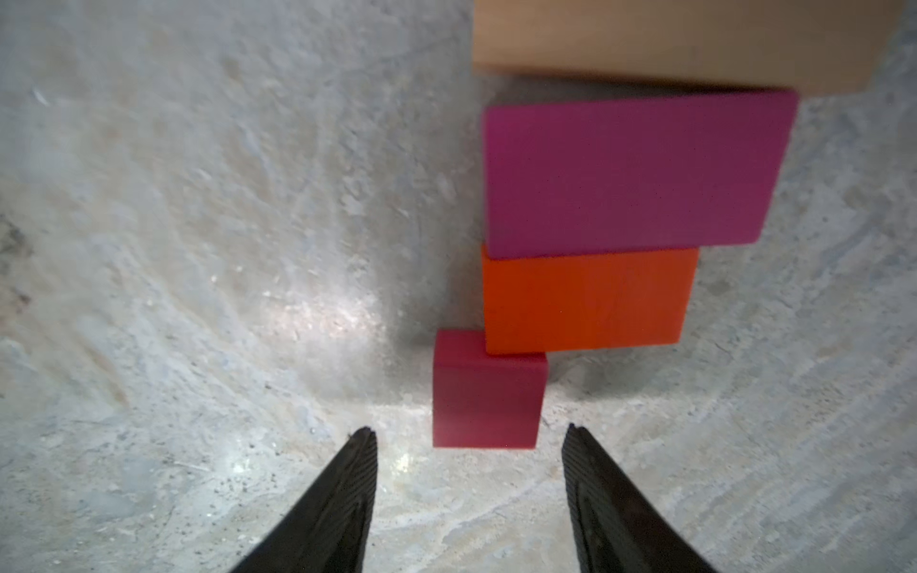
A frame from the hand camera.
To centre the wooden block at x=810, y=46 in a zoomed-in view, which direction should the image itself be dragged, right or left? Left
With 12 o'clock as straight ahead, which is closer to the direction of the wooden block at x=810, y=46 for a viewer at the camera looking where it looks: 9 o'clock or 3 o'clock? 3 o'clock
